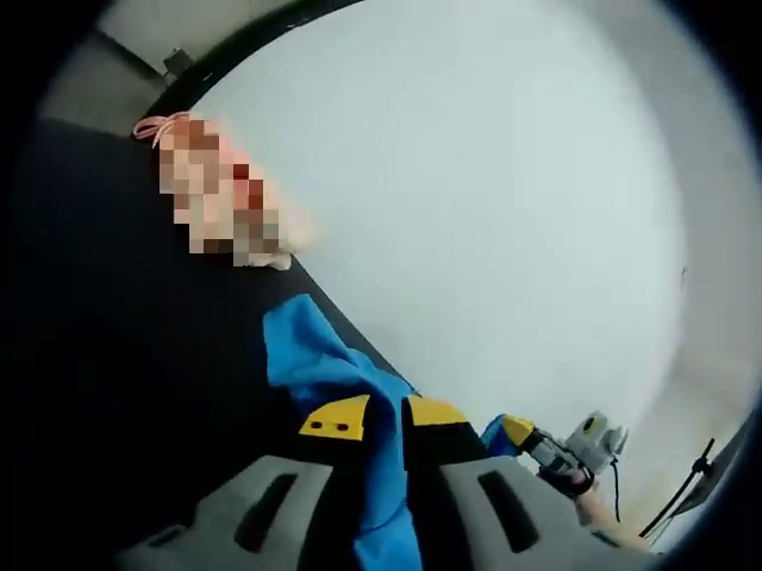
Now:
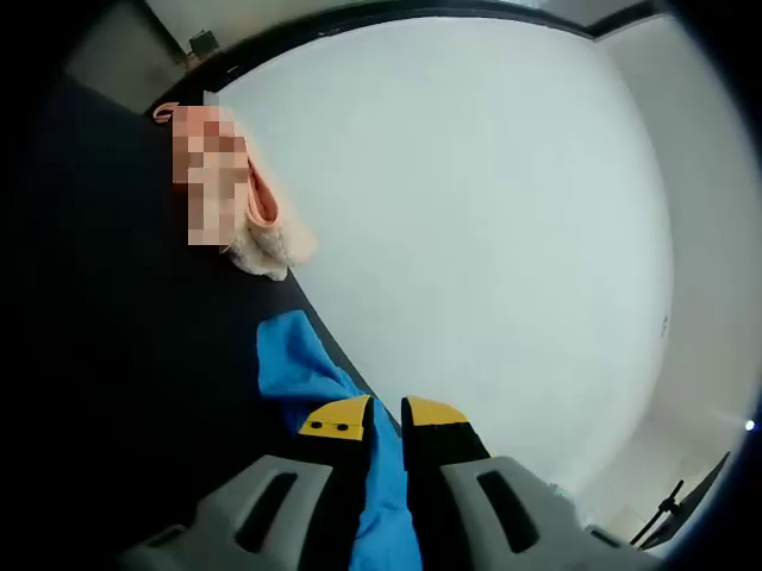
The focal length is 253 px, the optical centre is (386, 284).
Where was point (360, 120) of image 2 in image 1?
[342, 102]
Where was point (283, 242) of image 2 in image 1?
[282, 230]
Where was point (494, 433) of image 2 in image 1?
[522, 397]
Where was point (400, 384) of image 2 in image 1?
[422, 358]
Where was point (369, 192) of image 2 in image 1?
[363, 170]
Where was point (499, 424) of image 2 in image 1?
[525, 387]
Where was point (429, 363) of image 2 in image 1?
[447, 333]
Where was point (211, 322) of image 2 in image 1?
[216, 318]
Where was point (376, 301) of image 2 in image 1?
[386, 277]
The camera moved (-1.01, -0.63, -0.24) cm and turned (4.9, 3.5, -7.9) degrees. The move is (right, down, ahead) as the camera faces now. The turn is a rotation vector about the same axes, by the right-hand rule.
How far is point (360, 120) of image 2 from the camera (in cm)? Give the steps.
Match in image 1: (342, 102)
Lens distortion: too large to triangulate
Depth by eye: about 35.1 cm
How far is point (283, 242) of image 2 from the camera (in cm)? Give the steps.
Match in image 1: (282, 230)
Lens distortion: too large to triangulate
Depth by eye: about 17.7 cm
